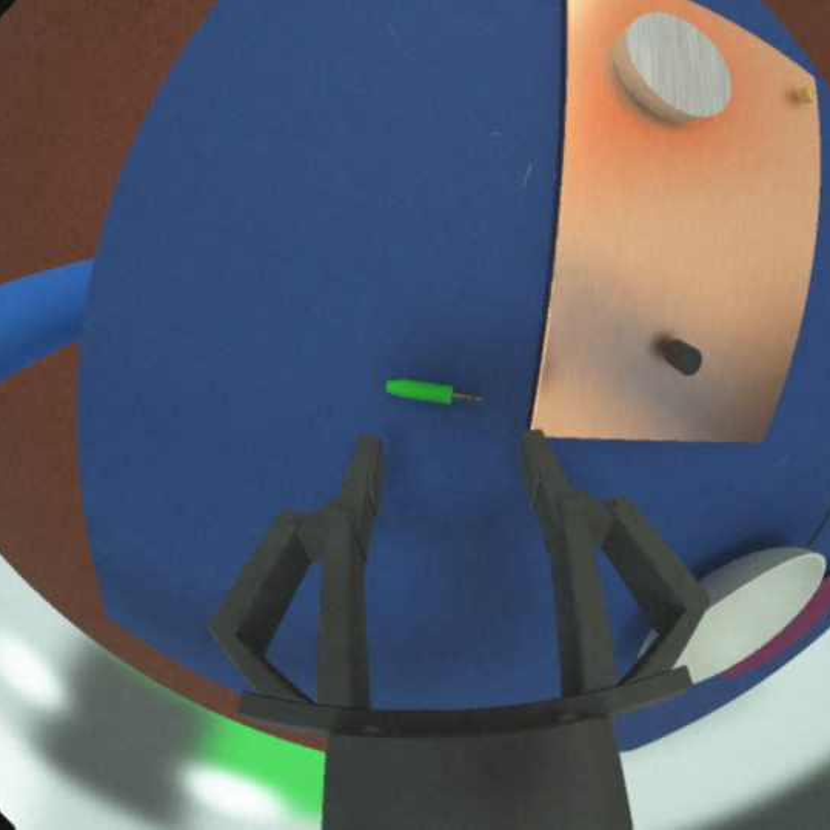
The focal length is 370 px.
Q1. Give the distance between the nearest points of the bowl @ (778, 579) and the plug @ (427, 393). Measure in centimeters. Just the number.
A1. 20

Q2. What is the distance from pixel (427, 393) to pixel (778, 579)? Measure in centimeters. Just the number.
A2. 35

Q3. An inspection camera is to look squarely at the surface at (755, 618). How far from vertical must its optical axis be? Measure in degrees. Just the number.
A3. 45

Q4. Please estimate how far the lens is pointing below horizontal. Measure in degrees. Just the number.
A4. 63

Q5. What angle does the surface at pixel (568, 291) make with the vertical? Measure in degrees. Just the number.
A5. 90

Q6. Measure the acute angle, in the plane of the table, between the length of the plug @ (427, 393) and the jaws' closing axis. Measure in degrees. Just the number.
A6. 11

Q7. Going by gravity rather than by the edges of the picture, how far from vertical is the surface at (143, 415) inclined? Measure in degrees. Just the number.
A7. 90

